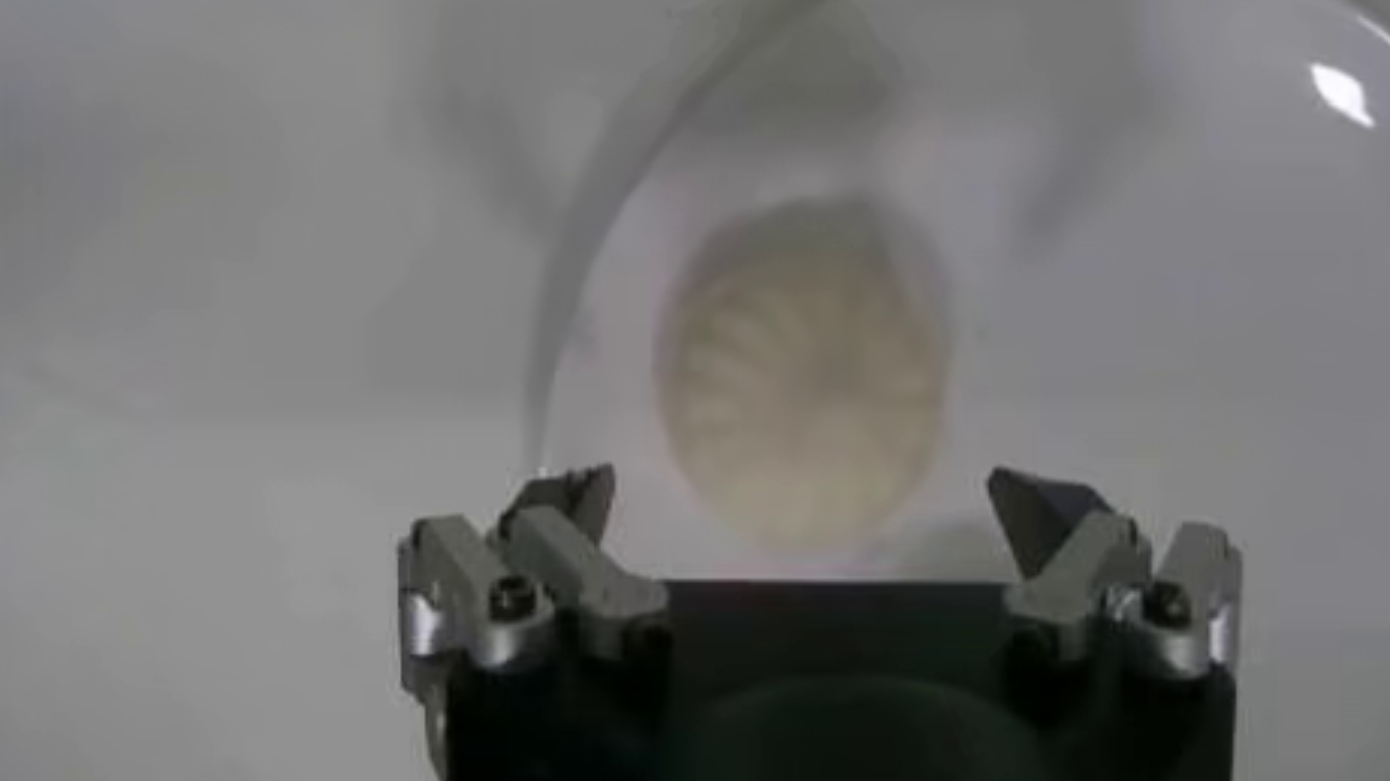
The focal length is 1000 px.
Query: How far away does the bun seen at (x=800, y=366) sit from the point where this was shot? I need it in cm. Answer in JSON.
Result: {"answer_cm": 27.7}
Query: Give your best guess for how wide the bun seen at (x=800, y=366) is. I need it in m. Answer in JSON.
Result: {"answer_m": 0.085}
